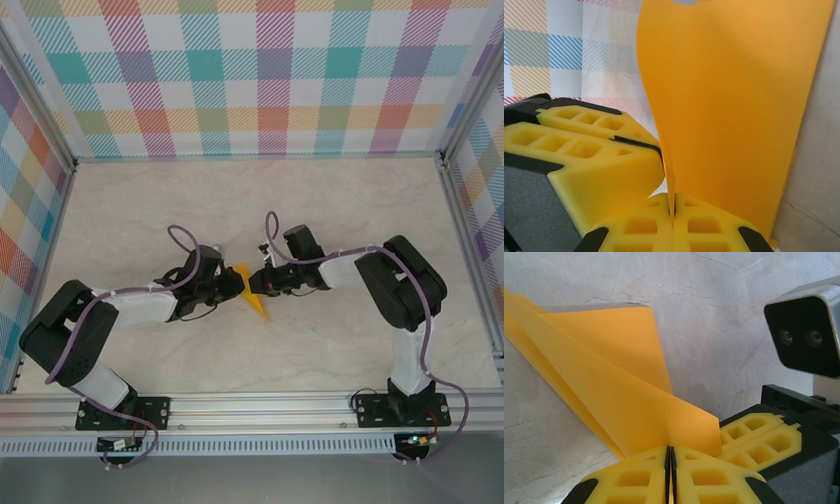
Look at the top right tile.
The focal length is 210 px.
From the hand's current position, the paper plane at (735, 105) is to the right.
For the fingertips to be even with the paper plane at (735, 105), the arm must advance 2.1 cm.
